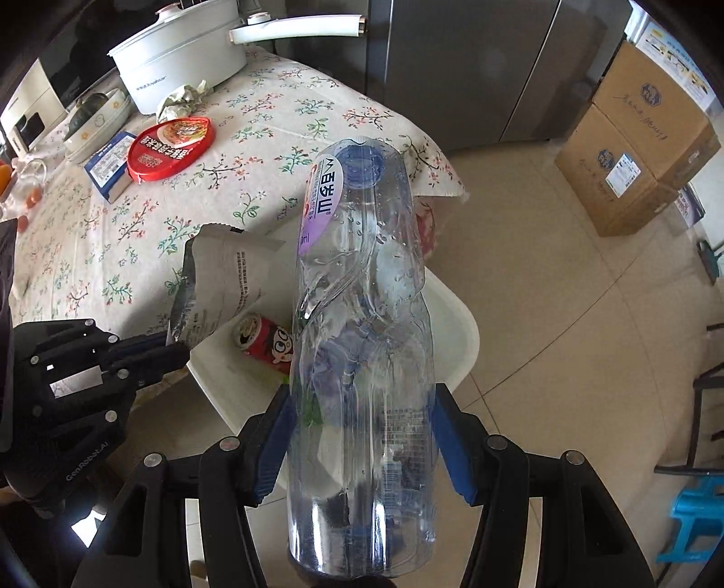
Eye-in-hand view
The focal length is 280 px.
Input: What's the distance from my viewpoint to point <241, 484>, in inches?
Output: 2.4in
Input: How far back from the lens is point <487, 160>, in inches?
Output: 25.5in
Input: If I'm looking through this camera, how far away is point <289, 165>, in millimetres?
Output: 221mm
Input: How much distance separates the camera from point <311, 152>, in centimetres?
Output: 22.7cm
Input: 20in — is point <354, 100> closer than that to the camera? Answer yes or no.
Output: yes
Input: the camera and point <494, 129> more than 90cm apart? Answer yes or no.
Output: no
